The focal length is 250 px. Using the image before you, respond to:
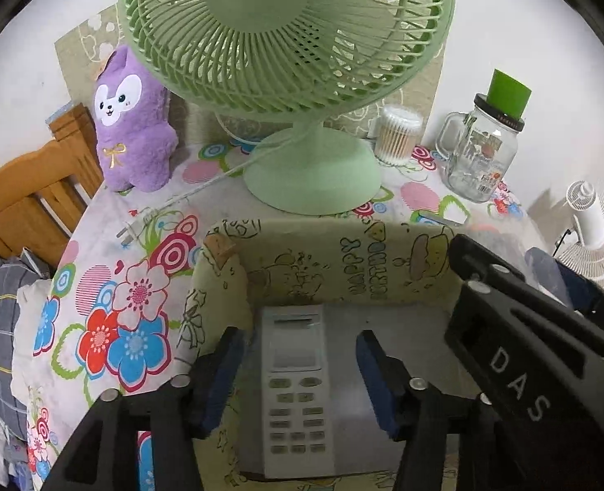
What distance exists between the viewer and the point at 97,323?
185mm

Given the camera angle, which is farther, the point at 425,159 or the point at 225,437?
the point at 425,159

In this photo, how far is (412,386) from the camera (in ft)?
0.227

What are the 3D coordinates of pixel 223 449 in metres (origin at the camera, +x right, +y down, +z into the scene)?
(-0.040, 0.103, 0.094)

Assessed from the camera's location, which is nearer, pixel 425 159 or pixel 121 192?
pixel 121 192

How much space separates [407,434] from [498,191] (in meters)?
0.419

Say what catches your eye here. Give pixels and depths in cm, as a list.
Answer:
- remote [298, 387]: 14.1 cm
- fabric box [315, 264]: 14.7 cm

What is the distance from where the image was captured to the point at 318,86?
0.132 metres

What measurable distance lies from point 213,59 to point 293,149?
169mm

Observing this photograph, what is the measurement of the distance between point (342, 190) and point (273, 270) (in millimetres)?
154

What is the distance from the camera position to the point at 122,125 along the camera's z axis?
224 millimetres

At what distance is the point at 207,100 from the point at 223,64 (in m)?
0.044

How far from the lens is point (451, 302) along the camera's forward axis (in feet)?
0.589

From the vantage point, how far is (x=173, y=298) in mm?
205

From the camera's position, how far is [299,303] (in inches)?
7.10

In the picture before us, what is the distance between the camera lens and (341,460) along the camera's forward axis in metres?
0.125

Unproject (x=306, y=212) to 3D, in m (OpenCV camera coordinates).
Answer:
(0.005, -0.035, 0.265)

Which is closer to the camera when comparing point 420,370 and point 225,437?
point 225,437
